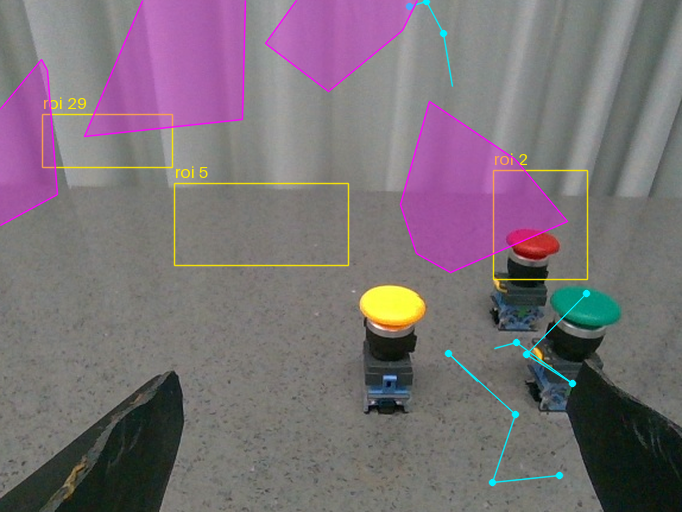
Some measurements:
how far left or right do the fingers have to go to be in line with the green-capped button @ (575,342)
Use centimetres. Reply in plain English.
Roughly 13.7 centimetres right for the green-capped button @ (575,342).
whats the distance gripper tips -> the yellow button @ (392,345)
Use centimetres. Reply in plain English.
Estimated at 17.7 centimetres.
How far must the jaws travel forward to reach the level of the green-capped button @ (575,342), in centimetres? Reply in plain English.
That'd be 14.3 centimetres.
